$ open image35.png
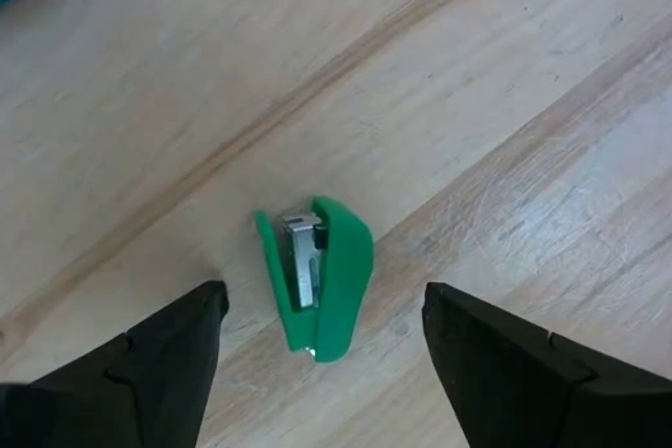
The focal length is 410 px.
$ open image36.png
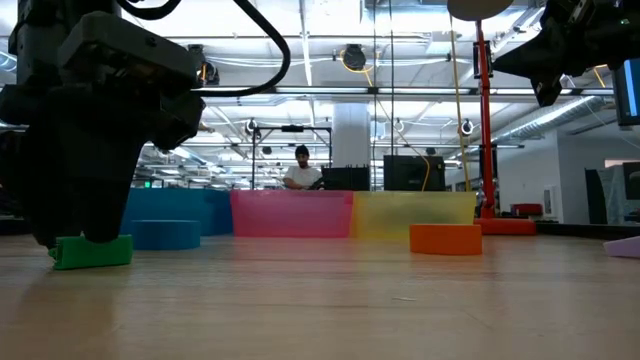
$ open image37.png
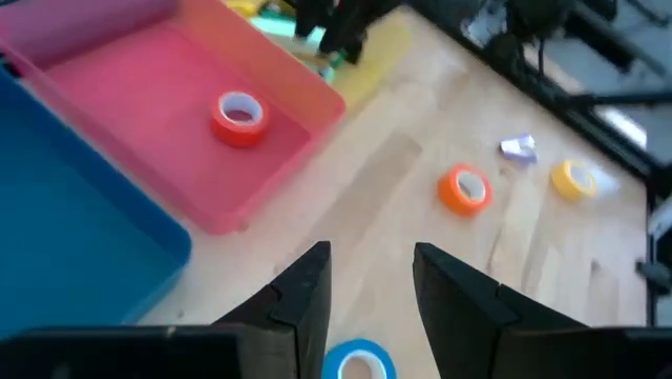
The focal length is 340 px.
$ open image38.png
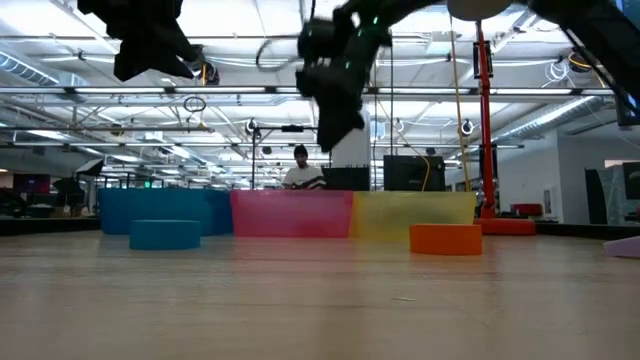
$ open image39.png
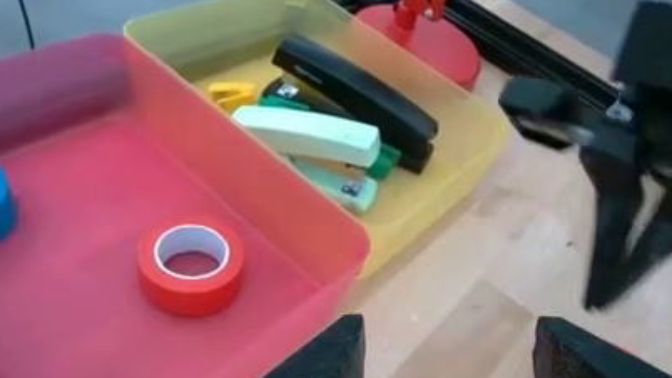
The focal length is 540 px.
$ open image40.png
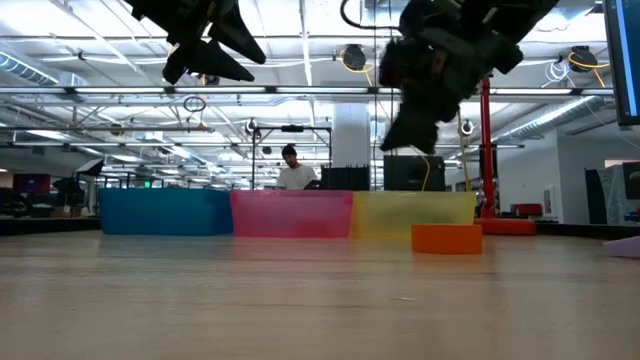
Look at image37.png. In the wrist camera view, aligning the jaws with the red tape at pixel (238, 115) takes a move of 12.3 cm to the left and 0.8 cm up.
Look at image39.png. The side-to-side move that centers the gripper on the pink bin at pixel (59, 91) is 24.5 cm to the left.
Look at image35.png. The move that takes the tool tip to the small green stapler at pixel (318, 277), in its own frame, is 0.1 cm to the left, 1.1 cm up and 1.0 cm back.
